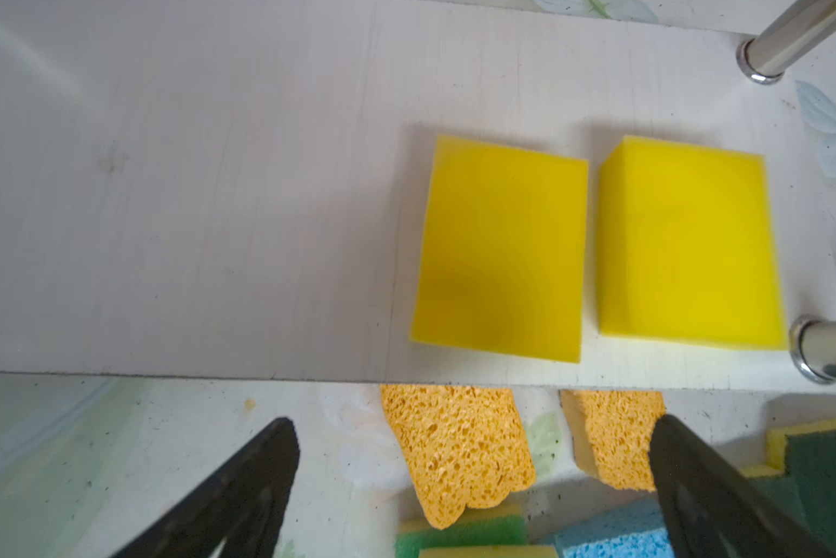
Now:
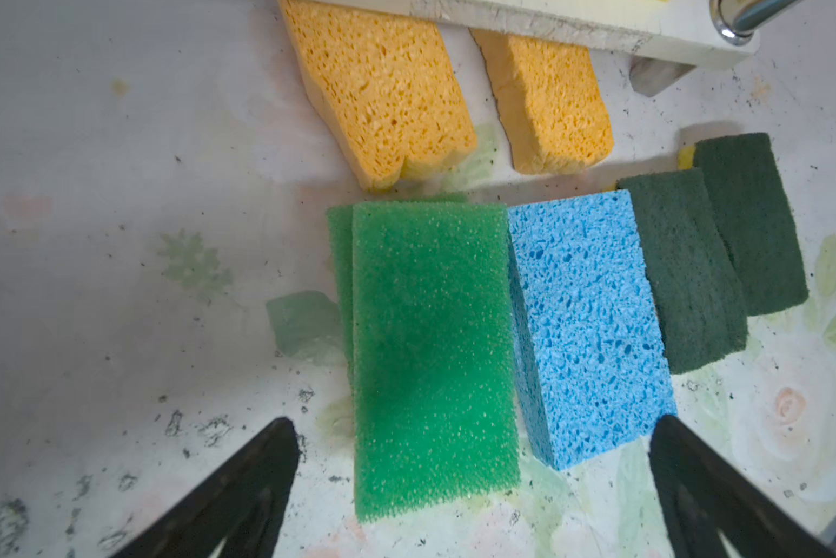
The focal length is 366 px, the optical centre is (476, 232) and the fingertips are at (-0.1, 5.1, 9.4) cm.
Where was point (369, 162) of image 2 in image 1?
[432, 512]
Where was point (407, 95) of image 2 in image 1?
[471, 434]
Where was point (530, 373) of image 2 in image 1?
out of view
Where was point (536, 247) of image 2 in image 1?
out of view
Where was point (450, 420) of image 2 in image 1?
out of view
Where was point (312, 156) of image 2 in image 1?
[388, 458]
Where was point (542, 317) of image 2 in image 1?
out of view
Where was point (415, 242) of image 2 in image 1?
out of view
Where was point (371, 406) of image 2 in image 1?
out of view
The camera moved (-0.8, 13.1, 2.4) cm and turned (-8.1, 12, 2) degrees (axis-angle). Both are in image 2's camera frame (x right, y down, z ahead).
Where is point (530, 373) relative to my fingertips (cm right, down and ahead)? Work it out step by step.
In image 1: out of view, so can't triangulate
Depth ≈ 18.4 cm
Right of the camera ≈ 2.7 cm
Down from the camera ≈ 6.6 cm
From the fingertips = (right, down, depth) − fingertips = (2.7, 6.6, 18.4) − (-0.1, 5.1, 9.4) = (2.8, 1.5, 9.0) cm
Between the fingers? no
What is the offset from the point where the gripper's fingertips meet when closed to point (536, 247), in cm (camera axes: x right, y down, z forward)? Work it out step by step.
In image 1: out of view, so can't triangulate
Depth ≈ 18.3 cm
Right of the camera = (x − centre x) × depth ÷ focal length = (536 − 476) × 18.3 ÷ 366 = 3.0 cm
Down from the camera = (y − centre y) × depth ÷ focal length = (247 − 232) × 18.3 ÷ 366 = 0.8 cm
From the fingertips = (right, down, depth) − fingertips = (3.0, 0.8, 18.3) − (-0.1, 5.1, 9.4) = (3.1, -4.3, 8.9) cm
Between the fingers? no
